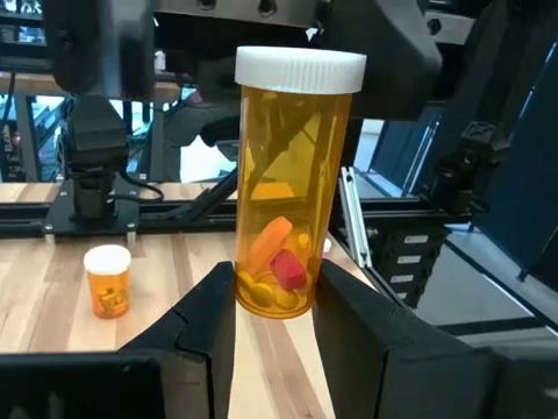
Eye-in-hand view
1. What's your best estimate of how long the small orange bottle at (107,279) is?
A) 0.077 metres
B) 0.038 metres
A
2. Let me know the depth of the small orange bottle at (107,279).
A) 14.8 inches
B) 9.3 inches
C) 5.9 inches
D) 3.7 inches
A
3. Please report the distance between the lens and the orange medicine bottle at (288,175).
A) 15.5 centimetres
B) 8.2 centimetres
B
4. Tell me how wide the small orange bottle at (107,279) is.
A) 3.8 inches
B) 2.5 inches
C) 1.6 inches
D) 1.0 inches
C
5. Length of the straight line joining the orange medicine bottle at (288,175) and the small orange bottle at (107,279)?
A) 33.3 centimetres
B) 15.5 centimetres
A
